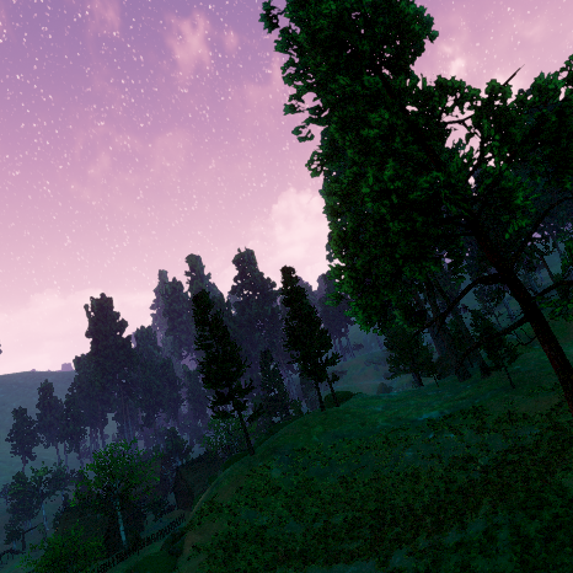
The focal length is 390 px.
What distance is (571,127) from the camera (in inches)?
304

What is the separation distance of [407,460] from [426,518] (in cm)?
802

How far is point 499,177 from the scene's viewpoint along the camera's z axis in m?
7.59

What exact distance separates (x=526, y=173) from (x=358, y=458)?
63037mm

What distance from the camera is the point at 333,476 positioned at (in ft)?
109

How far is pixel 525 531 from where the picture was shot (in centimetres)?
1742

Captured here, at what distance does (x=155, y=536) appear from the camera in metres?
70.9

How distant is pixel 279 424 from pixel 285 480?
13.3 metres

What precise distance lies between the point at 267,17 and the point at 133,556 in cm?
7484

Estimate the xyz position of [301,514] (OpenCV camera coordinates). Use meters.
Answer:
(1.19, 16.76, 30.95)

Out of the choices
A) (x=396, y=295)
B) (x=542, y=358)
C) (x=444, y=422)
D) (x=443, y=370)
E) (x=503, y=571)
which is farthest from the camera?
(x=443, y=370)

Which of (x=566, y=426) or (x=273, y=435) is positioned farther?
(x=273, y=435)

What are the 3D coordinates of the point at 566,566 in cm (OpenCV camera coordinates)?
(1043, 1030, 1539)

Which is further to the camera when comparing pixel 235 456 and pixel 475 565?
pixel 235 456

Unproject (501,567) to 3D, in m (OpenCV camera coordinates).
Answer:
(8.64, 11.16, 16.67)

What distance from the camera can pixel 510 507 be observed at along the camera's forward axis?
764 inches

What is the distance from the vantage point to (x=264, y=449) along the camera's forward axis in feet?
128

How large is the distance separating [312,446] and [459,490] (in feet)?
46.9

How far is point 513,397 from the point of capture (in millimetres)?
33440

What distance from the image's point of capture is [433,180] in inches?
311

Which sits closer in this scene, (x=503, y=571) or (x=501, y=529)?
(x=503, y=571)

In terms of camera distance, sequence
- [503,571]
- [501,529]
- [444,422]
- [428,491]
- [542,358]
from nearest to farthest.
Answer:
[503,571], [501,529], [428,491], [444,422], [542,358]

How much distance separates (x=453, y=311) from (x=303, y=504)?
956 inches
